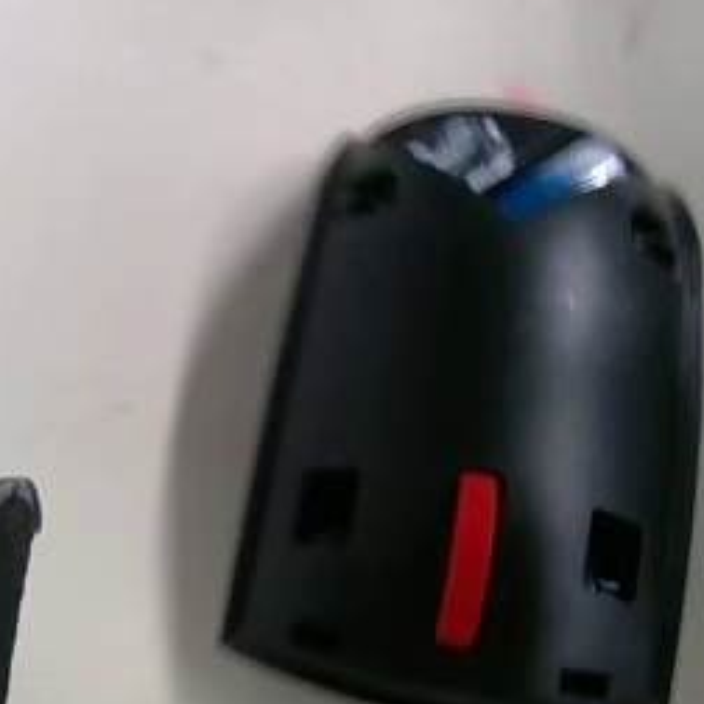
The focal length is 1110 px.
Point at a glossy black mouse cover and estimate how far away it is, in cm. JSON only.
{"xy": [465, 537], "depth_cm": 14.3}
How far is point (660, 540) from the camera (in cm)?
15.2
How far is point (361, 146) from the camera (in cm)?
18.0
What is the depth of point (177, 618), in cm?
16.2
